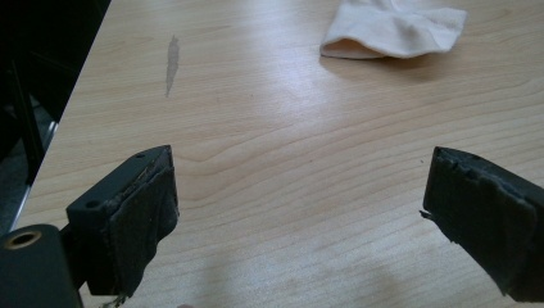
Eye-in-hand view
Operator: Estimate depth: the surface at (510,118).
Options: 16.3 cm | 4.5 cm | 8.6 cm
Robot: 16.3 cm
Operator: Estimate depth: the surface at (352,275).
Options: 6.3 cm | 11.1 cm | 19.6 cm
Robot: 11.1 cm
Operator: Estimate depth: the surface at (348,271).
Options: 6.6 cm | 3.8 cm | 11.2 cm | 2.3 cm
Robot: 11.2 cm
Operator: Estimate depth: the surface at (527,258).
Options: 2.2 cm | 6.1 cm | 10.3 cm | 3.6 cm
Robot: 6.1 cm
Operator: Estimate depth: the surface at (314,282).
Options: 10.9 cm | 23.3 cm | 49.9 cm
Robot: 10.9 cm
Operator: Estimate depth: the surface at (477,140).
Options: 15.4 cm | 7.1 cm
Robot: 15.4 cm
